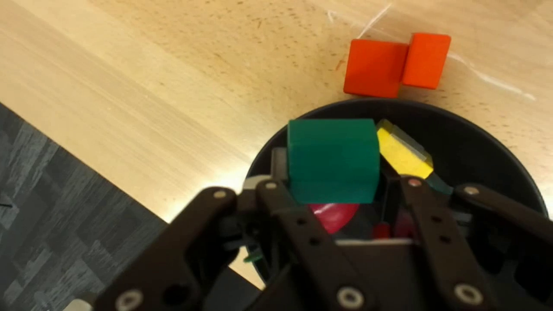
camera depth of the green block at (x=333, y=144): 14.7 cm
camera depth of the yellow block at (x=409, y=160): 19.1 cm
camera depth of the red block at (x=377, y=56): 19.0 cm
